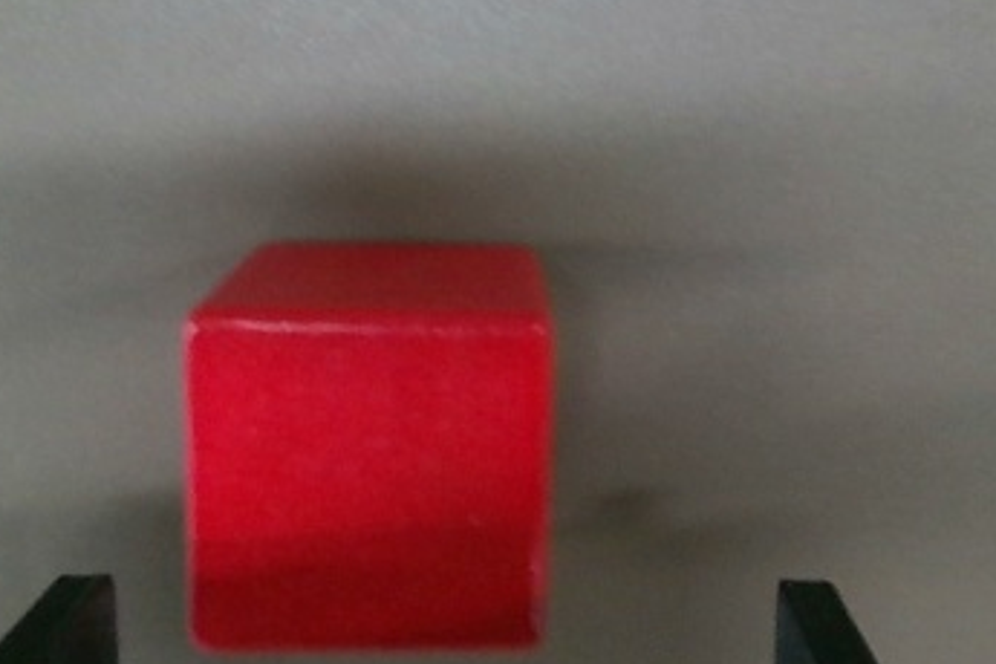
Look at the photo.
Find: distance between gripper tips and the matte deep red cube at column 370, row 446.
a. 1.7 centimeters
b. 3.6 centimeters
b
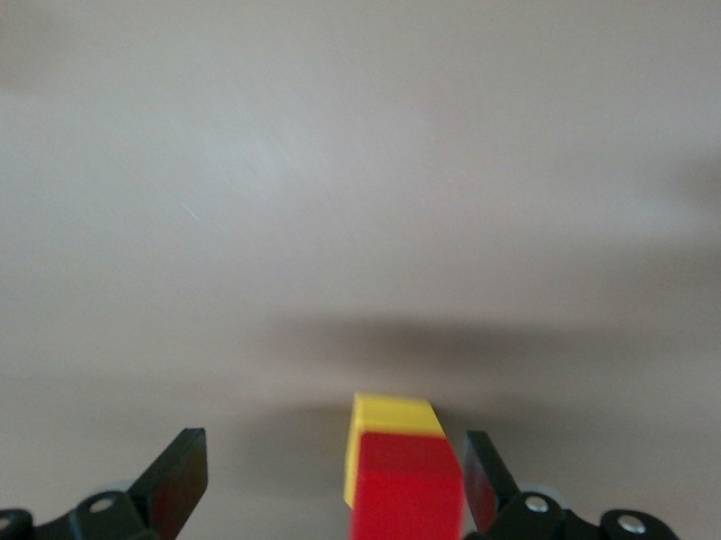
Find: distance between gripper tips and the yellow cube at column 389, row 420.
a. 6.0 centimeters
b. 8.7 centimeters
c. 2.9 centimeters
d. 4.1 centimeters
b
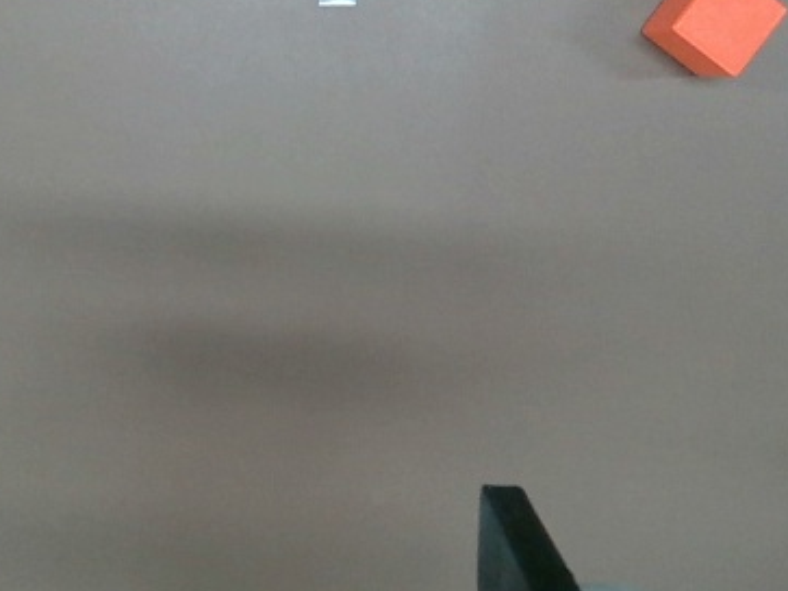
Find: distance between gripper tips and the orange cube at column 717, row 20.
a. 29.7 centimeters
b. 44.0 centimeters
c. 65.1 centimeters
b
